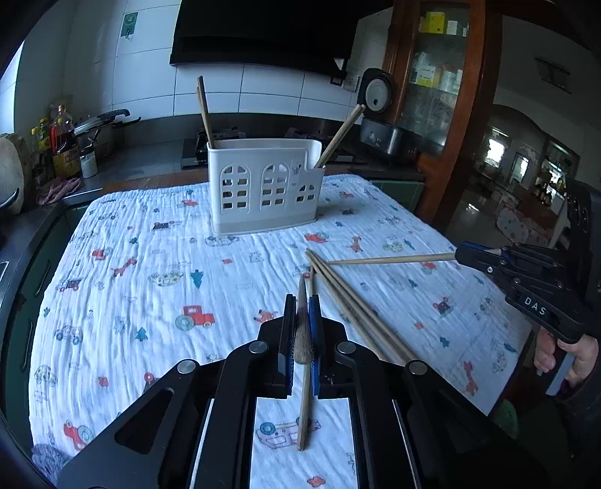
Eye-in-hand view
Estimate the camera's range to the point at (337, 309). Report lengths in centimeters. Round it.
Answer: Looks like 28 cm.
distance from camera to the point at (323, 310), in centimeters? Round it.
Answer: Around 27 cm.
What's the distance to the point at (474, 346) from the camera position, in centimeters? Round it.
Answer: 24 cm from the camera.
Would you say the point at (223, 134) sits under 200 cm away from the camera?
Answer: yes
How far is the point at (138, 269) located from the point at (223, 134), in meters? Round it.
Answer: 0.75 m
